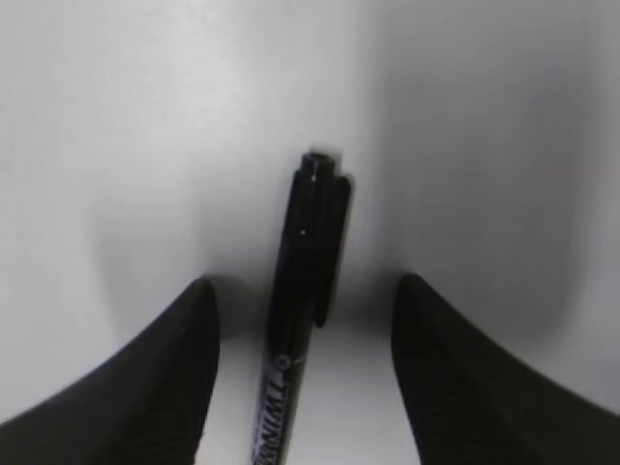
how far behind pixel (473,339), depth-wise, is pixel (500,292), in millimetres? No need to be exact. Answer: By about 20 mm.
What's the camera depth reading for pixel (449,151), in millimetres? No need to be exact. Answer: Around 97 mm.
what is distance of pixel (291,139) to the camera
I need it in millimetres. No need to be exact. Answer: It's about 96 mm away.
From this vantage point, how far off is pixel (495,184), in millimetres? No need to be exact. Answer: That's 99 mm.
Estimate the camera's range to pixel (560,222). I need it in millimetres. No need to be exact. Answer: 102 mm from the camera.
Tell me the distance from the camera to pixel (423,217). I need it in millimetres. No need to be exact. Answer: The camera is 102 mm from pixel (423,217).
